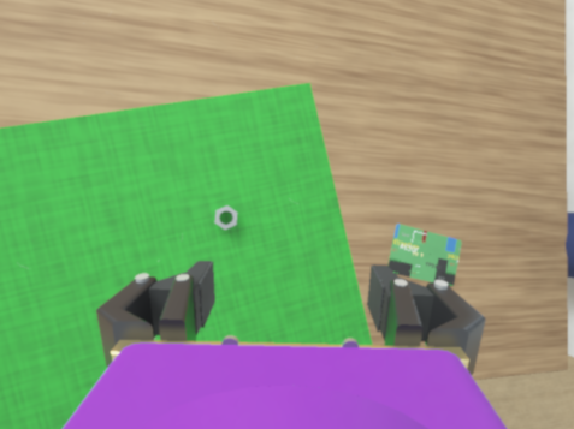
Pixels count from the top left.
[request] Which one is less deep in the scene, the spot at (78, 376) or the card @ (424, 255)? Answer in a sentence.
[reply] For the spot at (78, 376) versus the card @ (424, 255), closer to the camera is the spot at (78, 376).
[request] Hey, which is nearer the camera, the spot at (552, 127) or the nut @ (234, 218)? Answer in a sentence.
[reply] Checking the spot at (552, 127) against the nut @ (234, 218), the one with less depth is the nut @ (234, 218).
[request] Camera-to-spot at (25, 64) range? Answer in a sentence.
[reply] The spot at (25, 64) appears at a camera distance of 27.0 centimeters.
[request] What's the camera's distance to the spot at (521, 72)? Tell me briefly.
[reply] The spot at (521, 72) is at a depth of 38.7 centimeters.
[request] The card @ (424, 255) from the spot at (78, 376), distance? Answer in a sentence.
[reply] The vector from the card @ (424, 255) to the spot at (78, 376) has a length of 34.8 centimeters.
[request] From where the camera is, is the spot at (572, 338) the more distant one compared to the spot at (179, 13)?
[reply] yes
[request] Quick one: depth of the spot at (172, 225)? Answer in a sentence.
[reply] In this image, the depth of the spot at (172, 225) is roughly 29.2 centimeters.
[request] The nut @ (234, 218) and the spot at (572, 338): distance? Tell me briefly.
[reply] The nut @ (234, 218) and the spot at (572, 338) are 53.2 centimeters apart.
